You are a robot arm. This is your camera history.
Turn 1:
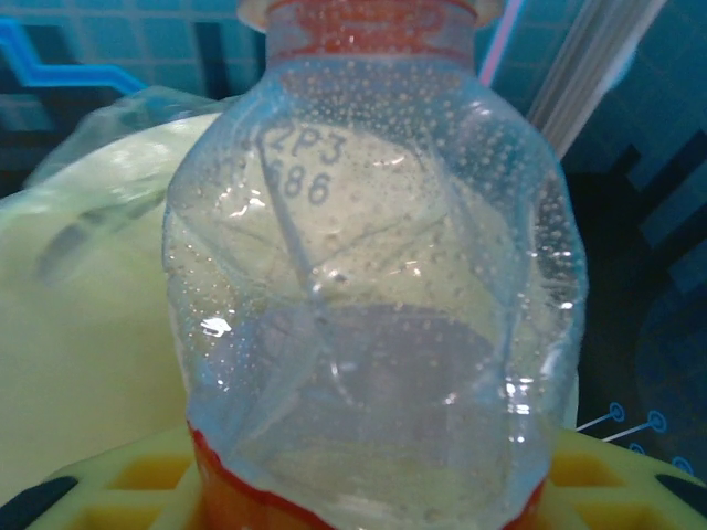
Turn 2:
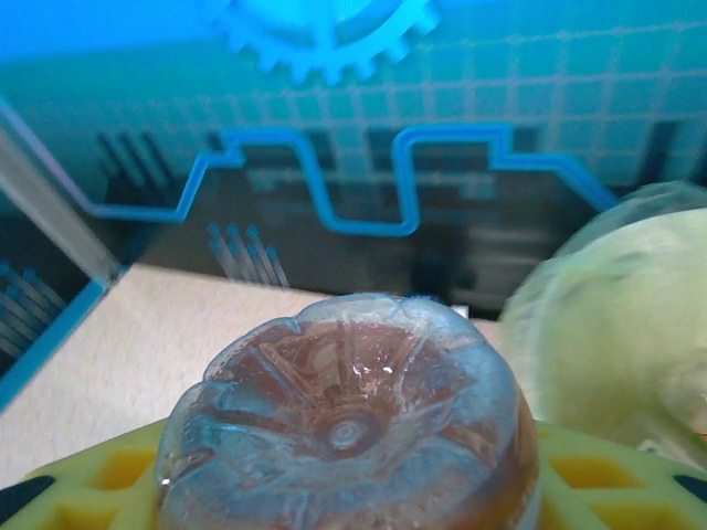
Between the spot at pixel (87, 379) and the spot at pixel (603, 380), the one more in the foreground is the spot at pixel (603, 380).
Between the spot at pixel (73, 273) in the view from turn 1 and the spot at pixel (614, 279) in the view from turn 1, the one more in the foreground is the spot at pixel (73, 273) in the view from turn 1.
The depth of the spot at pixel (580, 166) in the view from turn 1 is 41.2 cm.
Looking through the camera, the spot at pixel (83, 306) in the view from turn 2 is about 82.9 cm away.
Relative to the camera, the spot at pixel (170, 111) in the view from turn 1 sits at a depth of 24.2 cm.
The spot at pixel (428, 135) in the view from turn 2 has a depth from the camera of 44.0 cm.
